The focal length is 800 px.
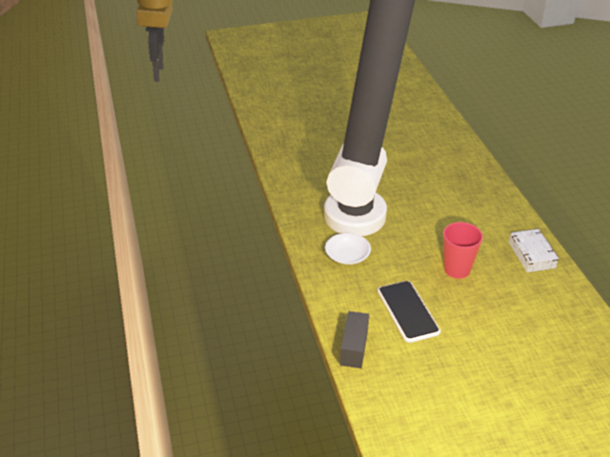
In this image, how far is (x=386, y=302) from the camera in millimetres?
1518

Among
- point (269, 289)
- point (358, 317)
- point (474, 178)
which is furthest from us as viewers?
point (269, 289)

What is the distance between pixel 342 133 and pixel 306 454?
0.967 metres

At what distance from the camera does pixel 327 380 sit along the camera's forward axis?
2.531 meters

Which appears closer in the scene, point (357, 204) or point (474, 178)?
point (357, 204)

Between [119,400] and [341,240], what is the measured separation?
1168 mm

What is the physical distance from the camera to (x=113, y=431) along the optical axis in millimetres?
2385

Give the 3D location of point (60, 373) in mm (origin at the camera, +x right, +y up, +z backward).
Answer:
(-785, -467, -2553)

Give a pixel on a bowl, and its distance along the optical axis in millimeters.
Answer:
(348, 248), 1641 millimeters

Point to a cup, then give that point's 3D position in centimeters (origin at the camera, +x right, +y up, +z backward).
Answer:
(460, 256), at (30.0, -5.4, -153.0)

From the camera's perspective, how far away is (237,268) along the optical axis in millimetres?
2928

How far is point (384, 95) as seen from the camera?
1478mm

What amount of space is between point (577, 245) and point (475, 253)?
164.7cm

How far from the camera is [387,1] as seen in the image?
1351mm

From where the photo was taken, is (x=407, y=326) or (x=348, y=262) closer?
(x=407, y=326)

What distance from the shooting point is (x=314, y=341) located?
2.656 m

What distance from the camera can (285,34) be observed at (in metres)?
2.376

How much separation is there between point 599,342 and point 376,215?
504 mm

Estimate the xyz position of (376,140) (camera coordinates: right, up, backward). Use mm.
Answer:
(140, 172, -1551)
